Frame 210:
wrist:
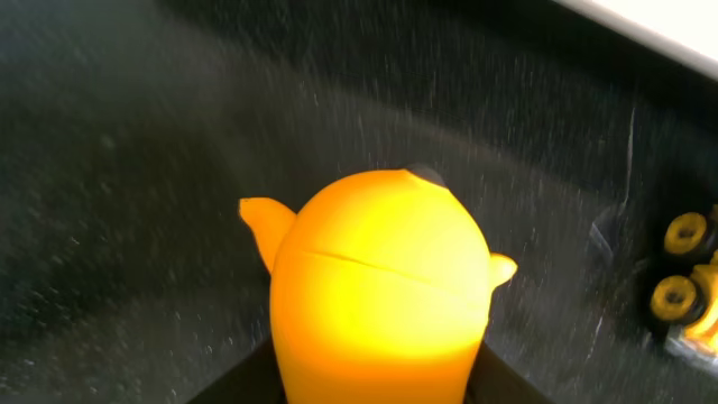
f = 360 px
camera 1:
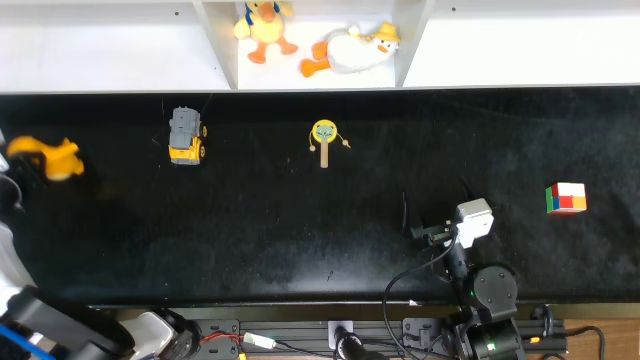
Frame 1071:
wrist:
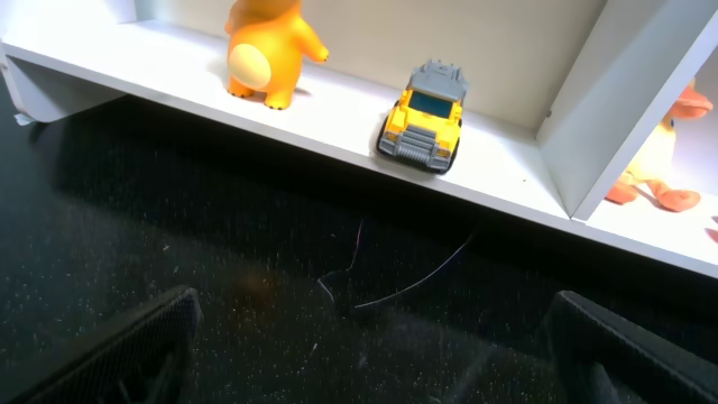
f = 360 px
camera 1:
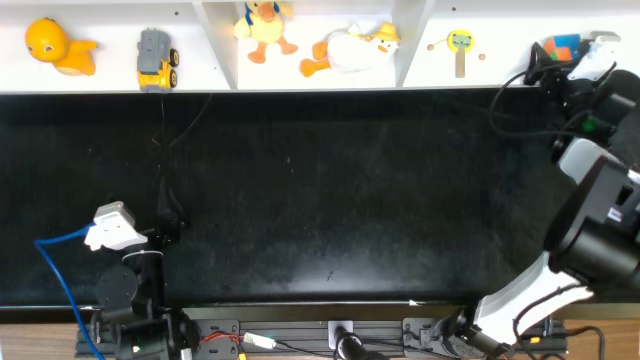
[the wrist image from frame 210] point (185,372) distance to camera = 0.185m
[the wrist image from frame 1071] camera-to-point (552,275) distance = 0.367m
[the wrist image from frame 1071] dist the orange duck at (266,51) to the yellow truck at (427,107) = 0.142m
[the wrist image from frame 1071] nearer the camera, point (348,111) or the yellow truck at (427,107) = the yellow truck at (427,107)
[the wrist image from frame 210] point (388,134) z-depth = 0.231m
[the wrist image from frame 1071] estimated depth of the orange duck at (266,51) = 0.302m
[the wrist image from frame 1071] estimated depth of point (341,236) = 0.355m
